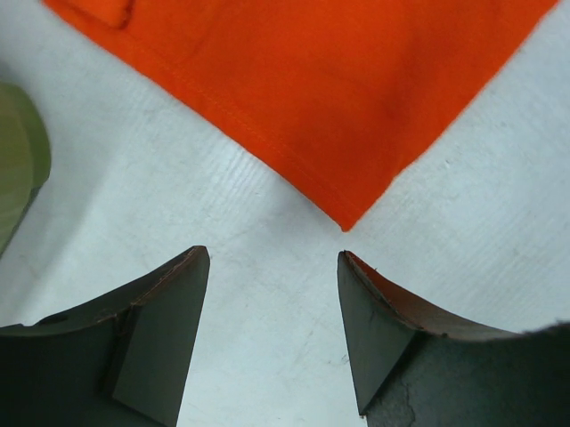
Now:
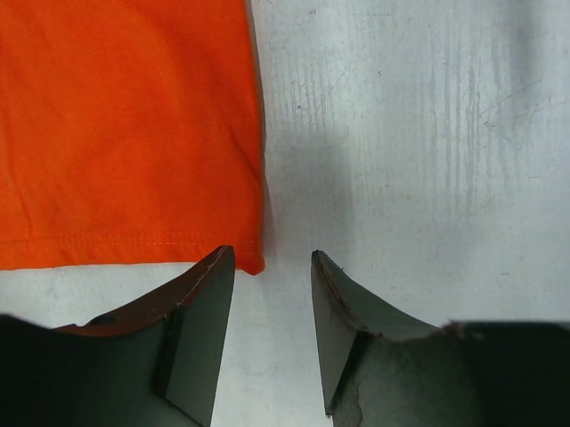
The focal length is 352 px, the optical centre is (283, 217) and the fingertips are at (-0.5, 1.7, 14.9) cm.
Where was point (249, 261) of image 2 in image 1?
[345, 220]
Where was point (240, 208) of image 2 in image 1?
[365, 185]
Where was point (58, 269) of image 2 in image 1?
[179, 104]
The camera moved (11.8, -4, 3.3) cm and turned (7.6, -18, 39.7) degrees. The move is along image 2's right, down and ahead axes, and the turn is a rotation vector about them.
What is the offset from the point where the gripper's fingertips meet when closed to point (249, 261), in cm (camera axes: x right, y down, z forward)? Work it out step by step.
Match in image 1: (345, 220)
Lens distortion: small
Corrected for the turn = (345, 220) rotated by (-7.6, 18, -39.7) degrees = (463, 181)
Disparity in x = 463 - 249 = 214 px
Pixels from centre = 463 - 283 = 180 px
Depth = (focal length * move right - pixels from centre * move ahead) / disparity = (352 * 11.8 - 180 * 3.3) / 214 = (4153.6 - 594) / 214 = 3559.6 / 214 = 16.6 cm
Right of the camera = (x - centre x) * depth / focal length = (249 - 283) * 16.6 / 352 = -1.6 cm
Down from the camera = (y - centre y) * depth / focal length = (261 - 217) * 16.6 / 352 = 2.1 cm
From the fingertips = (right, down, depth) - fingertips = (-1.6, 2.1, 16.6) - (-0.5, 1.7, 14.9) = (-1.1, 0.4, 1.7) cm
If I closed now, would that point be between the fingertips? maybe
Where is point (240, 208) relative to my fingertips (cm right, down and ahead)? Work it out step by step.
Match in image 1: (365, 185)
Lens distortion: small
Corrected for the turn = (365, 185) rotated by (-7.6, 18, -39.7) degrees = (454, 138)
Disparity in x = 454 - 240 = 214 px
Pixels from centre = 454 - 283 = 171 px
Depth = (focal length * move right - pixels from centre * move ahead) / disparity = (352 * 11.8 - 171 * 3.3) / 214 = (4153.6 - 564.3) / 214 = 3589.3 / 214 = 16.8 cm
Right of the camera = (x - centre x) * depth / focal length = (240 - 283) * 16.8 / 352 = -2.1 cm
Down from the camera = (y - centre y) * depth / focal length = (208 - 217) * 16.8 / 352 = -0.4 cm
From the fingertips = (right, down, depth) - fingertips = (-2.1, -0.4, 16.8) - (-0.5, 1.7, 14.9) = (-1.6, -2.1, 1.9) cm
If I closed now, would that point be between the fingertips? no
